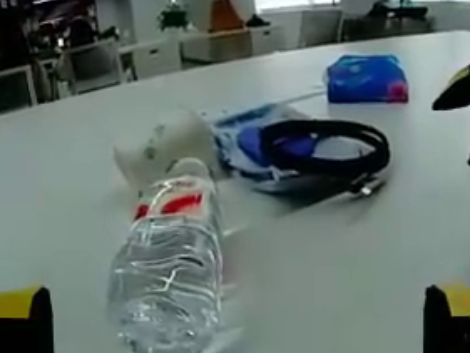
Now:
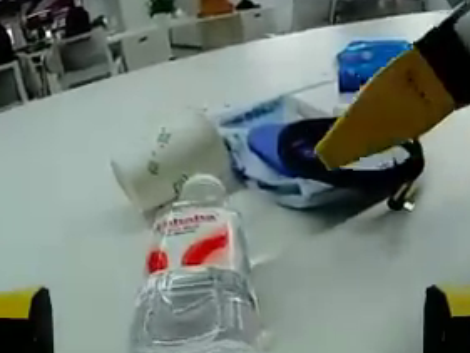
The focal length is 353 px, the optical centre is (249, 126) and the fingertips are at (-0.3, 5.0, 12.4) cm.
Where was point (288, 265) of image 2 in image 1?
[258, 237]
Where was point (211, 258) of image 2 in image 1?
[185, 210]
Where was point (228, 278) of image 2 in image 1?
[197, 224]
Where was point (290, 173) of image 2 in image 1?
[267, 163]
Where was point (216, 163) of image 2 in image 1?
[203, 151]
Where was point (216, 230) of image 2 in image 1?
[192, 191]
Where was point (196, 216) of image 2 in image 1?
[177, 182]
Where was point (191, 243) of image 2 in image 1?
[169, 199]
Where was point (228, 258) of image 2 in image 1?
[199, 211]
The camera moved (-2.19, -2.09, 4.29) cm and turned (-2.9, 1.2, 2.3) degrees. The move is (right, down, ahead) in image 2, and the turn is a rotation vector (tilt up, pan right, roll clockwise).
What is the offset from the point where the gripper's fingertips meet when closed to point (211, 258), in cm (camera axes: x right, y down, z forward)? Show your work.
Same point in image 1: (185, 210)
Lens distortion: small
Corrected for the turn = (185, 210) rotated by (2.9, -1.2, -2.3) degrees = (181, 194)
Parallax in y = 194 − 258 = -64 px
Pixels from centre = 194 − 126 = 68 px
Depth = (focal length × move down − pixels from centre × move ahead) / parallax = (353 × (-2.09) − 68 × 4.29) / (-64) = (-737.77 − 291.72) / (-64) = -1029.49 / (-64) = 16.1 cm
Right of the camera ≈ -1.8 cm
Down from the camera ≈ 6.3 cm
Offset = (right, down, depth) − fingertips = (-1.8, 6.3, 16.1) − (-0.3, 5.0, 12.4) = (-1.5, 1.3, 3.7) cm
Between the fingers? no
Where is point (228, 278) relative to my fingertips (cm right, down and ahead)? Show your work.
Same point in image 1: (197, 224)
Lens distortion: too large to triangulate
Estimated depth ≈ 14.2 cm
Right of the camera ≈ -0.9 cm
Down from the camera ≈ 6.5 cm
Offset = (right, down, depth) − fingertips = (-0.9, 6.5, 14.2) − (-0.3, 5.0, 12.4) = (-0.6, 1.5, 1.8) cm
Between the fingers? no
